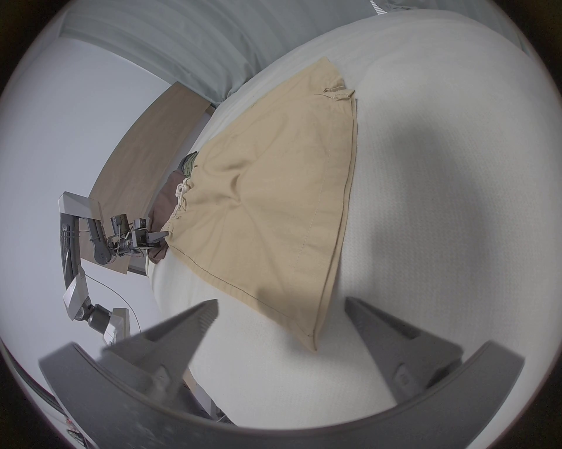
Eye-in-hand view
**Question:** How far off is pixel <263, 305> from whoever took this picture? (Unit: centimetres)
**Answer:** 11.8 centimetres

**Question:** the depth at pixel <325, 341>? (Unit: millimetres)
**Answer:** 83 millimetres

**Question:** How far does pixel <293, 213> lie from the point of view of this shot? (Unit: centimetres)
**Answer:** 12.5 centimetres

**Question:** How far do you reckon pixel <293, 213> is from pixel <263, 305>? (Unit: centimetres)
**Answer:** 8.1 centimetres

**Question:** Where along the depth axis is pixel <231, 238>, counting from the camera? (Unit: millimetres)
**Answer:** 177 millimetres

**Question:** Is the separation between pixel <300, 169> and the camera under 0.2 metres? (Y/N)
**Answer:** Y

